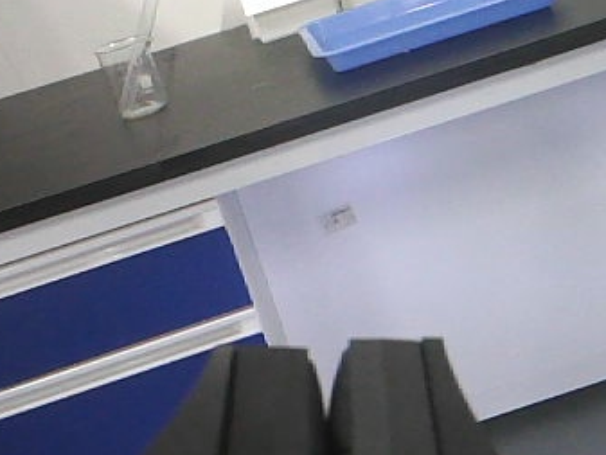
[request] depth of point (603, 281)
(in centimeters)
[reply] Roughly 153.3 centimeters.
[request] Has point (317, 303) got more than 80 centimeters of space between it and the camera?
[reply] Yes.
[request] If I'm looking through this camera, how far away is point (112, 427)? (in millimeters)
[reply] Roughly 1111 millimeters.
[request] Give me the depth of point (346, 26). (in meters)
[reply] Roughly 1.292 meters.
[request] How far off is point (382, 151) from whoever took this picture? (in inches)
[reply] Roughly 55.2 inches.
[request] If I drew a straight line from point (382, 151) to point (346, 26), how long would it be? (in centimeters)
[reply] Roughly 21.7 centimeters.
